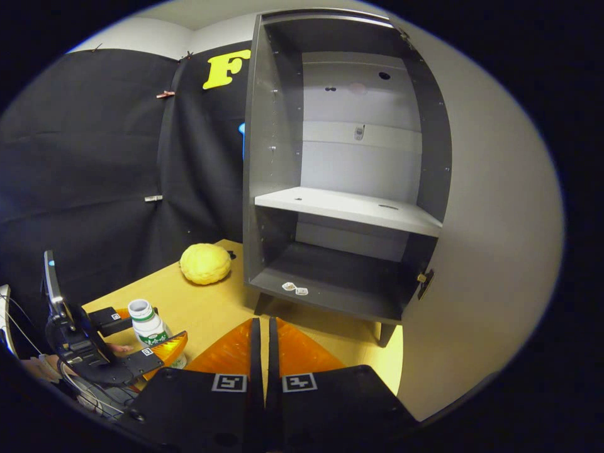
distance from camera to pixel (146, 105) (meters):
0.649
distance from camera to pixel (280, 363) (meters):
0.079
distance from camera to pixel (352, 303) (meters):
0.382
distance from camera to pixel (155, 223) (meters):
0.836
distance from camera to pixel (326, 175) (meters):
0.552
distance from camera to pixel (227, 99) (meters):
0.752
